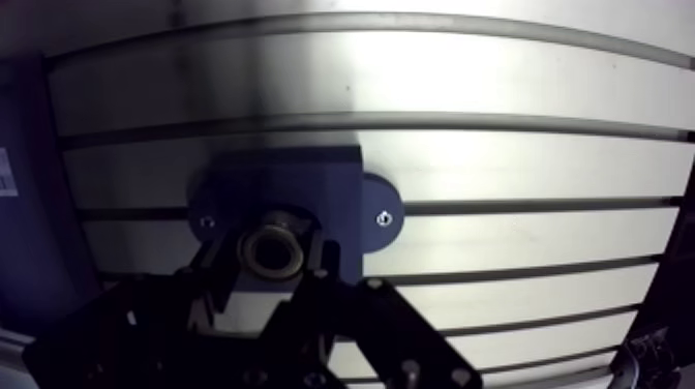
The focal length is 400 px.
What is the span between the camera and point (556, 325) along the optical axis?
26.4 cm

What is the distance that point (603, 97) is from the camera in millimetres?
184

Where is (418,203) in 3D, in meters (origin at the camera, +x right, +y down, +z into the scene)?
(0.042, -0.001, 0.221)

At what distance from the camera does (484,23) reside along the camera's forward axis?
17.6 centimetres

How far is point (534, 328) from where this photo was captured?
26.5 centimetres

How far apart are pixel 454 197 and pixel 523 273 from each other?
83 mm

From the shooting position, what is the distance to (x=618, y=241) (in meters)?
0.229

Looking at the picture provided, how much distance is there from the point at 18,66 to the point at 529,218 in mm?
306

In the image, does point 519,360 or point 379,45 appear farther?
point 519,360

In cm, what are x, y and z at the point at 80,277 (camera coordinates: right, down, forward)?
(-17.7, 4.9, 22.0)

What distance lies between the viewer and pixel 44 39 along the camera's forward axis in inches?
6.56

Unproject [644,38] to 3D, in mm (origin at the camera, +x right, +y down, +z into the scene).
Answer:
(175, -97, 166)

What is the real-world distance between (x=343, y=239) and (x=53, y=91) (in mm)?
192

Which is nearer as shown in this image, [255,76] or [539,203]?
[255,76]

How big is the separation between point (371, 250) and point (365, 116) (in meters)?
0.072

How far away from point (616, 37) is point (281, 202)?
0.206 m

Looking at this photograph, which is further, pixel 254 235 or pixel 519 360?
pixel 519 360

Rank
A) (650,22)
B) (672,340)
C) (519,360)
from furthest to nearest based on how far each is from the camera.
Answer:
(672,340) → (519,360) → (650,22)

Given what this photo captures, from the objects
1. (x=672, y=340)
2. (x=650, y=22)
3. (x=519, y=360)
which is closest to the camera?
(x=650, y=22)

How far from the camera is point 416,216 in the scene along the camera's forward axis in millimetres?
220

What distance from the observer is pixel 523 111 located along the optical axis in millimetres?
190

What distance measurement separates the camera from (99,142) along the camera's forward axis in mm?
202

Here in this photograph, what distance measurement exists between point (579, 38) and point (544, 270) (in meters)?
0.152
